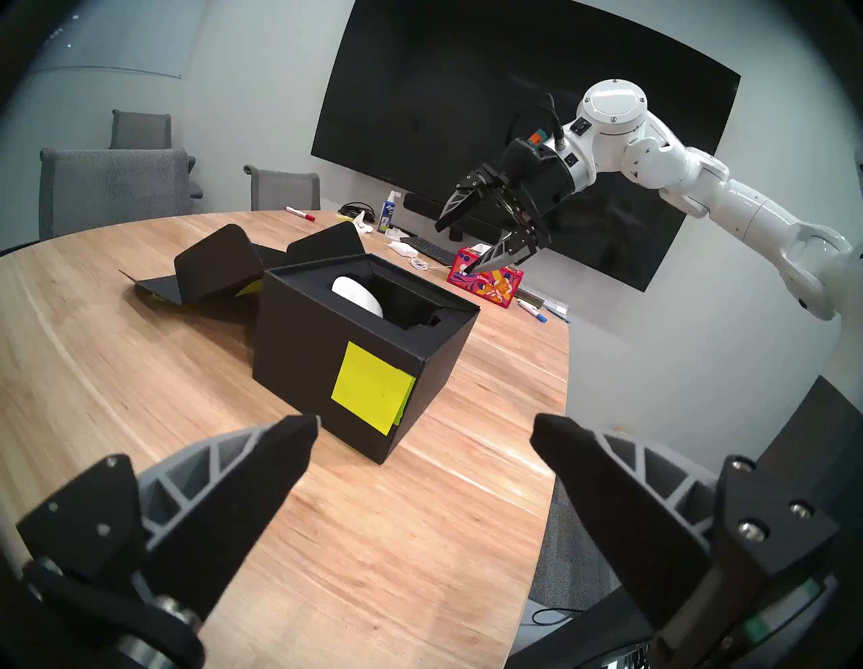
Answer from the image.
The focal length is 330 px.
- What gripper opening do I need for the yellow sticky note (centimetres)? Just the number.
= 8.3
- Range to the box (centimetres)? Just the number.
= 36.5
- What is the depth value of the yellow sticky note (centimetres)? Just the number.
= 35.5
